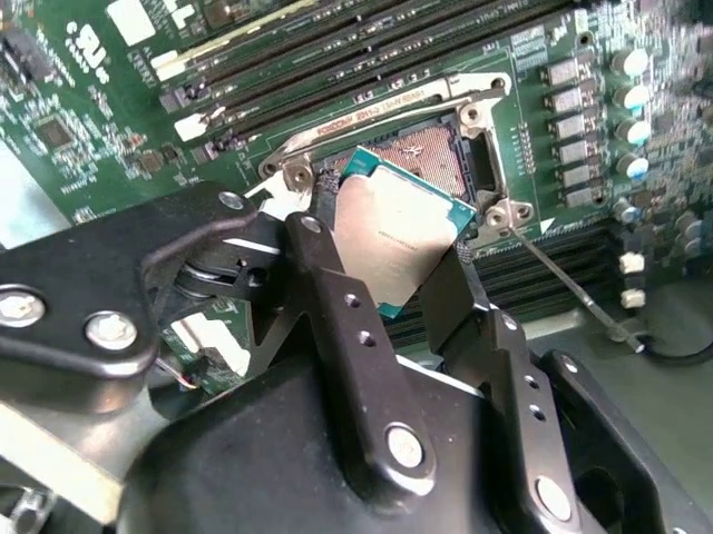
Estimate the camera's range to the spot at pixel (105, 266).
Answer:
6.9 cm.
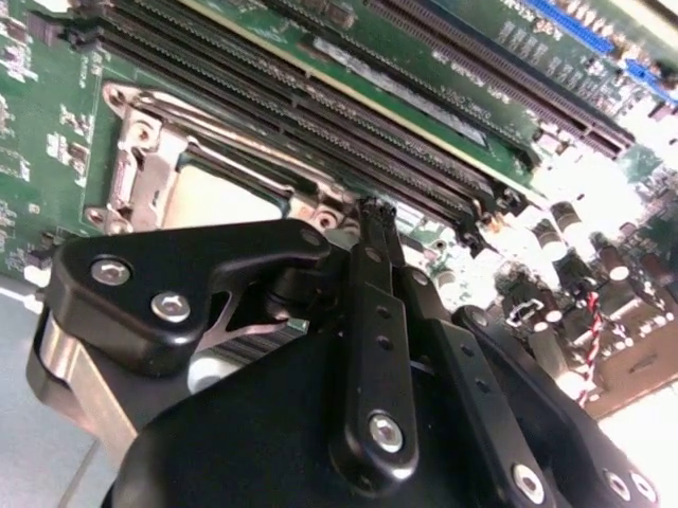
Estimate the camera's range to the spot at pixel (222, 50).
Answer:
12.4 cm.
